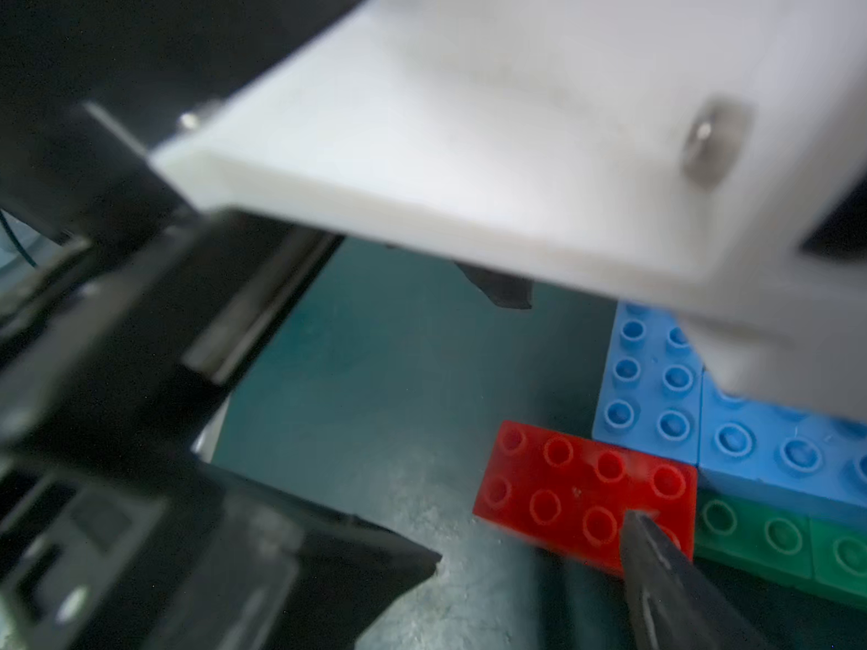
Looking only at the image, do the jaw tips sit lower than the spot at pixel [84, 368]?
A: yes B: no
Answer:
A
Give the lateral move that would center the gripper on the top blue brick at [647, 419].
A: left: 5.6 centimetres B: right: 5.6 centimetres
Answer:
B
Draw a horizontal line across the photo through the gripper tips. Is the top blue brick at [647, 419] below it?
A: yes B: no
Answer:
B
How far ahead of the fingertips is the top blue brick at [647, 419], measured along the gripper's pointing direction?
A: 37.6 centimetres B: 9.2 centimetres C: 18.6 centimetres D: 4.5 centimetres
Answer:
D
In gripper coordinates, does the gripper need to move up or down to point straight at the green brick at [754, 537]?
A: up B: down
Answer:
B
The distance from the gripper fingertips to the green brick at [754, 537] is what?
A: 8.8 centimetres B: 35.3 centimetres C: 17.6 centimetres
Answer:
A
